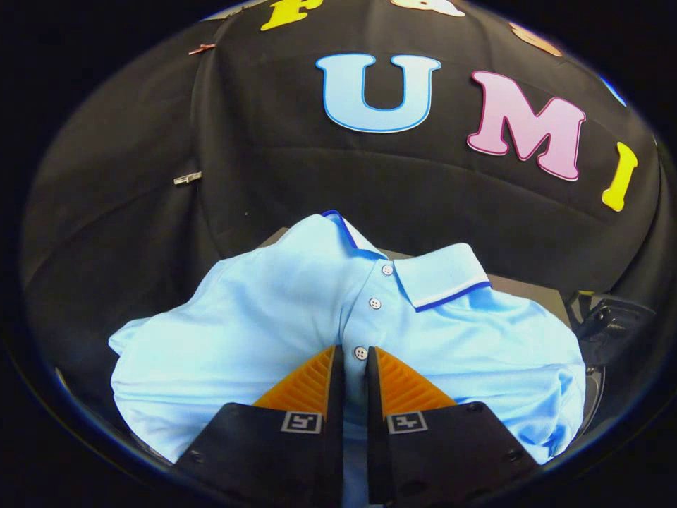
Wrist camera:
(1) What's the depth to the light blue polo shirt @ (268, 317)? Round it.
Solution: 17 centimetres.
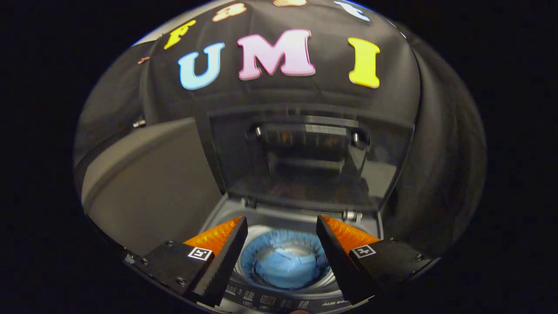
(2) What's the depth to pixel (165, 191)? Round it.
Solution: 21 centimetres.
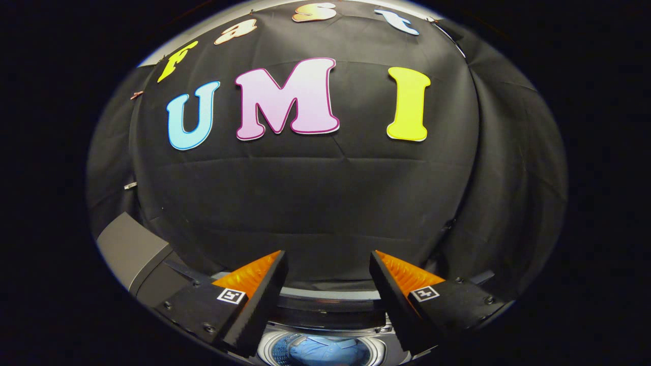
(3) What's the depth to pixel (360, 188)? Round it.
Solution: 55 centimetres.
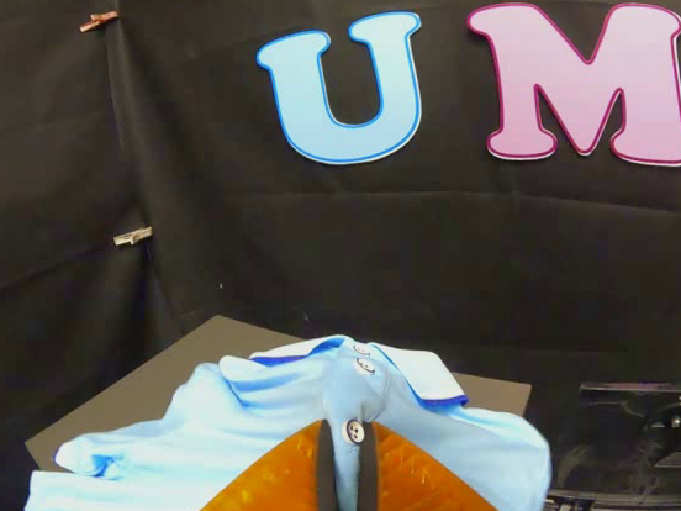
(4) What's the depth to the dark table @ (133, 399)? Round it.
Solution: 34 centimetres.
